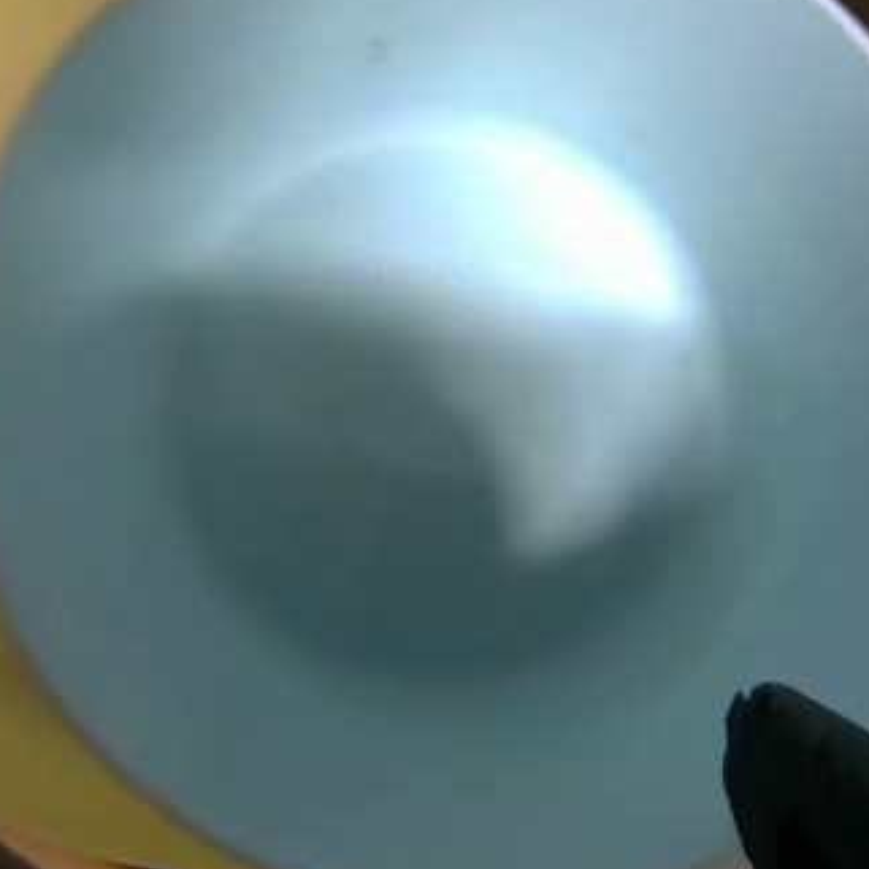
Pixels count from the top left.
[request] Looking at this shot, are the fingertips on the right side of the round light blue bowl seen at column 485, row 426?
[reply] Nope
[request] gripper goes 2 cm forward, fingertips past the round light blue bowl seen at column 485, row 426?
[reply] Nope
